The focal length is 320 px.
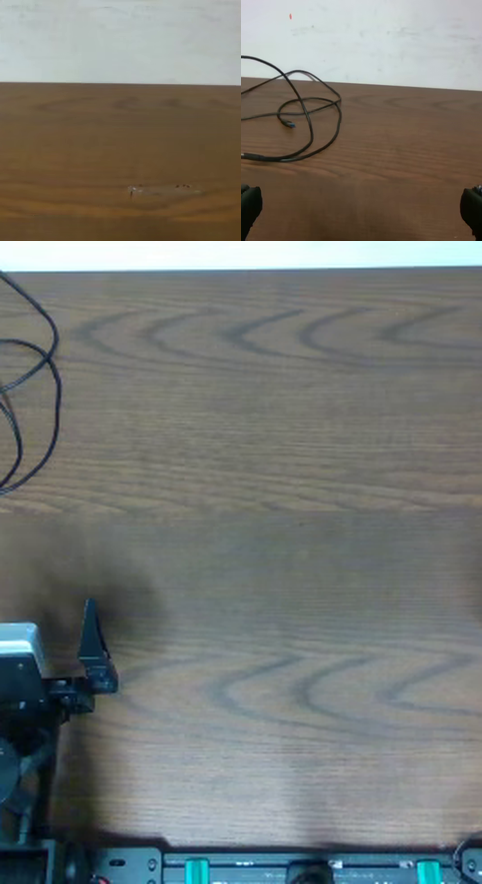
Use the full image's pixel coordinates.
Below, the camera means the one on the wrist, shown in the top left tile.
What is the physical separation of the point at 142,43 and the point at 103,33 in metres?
0.073

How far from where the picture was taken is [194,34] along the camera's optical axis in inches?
22.81

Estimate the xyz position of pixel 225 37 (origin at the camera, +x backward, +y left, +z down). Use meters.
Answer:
(-0.583, -0.191, -0.151)

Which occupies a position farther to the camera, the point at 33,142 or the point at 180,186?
the point at 33,142

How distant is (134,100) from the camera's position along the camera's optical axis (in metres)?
0.563

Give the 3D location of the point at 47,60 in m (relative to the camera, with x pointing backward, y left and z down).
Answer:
(-0.599, 0.139, -0.114)

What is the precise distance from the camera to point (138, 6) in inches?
21.88

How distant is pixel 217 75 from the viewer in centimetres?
61.5

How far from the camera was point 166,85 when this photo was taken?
621 mm

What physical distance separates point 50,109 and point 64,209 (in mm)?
231

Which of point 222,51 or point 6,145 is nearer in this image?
point 6,145

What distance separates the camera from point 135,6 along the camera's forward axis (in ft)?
1.823

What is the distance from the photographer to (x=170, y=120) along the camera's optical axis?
0.503m

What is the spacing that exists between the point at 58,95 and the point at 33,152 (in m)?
0.177

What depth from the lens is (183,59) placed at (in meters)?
0.601

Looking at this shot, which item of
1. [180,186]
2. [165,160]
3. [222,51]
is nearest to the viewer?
[180,186]

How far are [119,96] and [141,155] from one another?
18.1 centimetres

